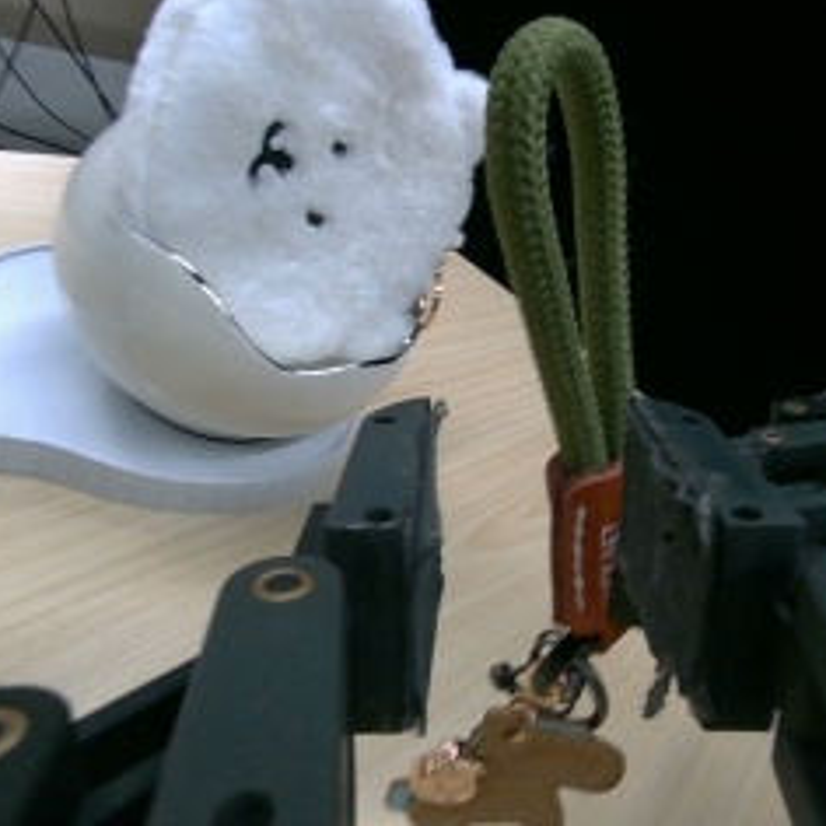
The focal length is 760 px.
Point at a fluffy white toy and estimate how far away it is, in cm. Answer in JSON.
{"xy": [288, 152], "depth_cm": 26.4}
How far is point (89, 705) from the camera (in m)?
0.205
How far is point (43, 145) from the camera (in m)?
1.807
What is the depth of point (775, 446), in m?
0.164
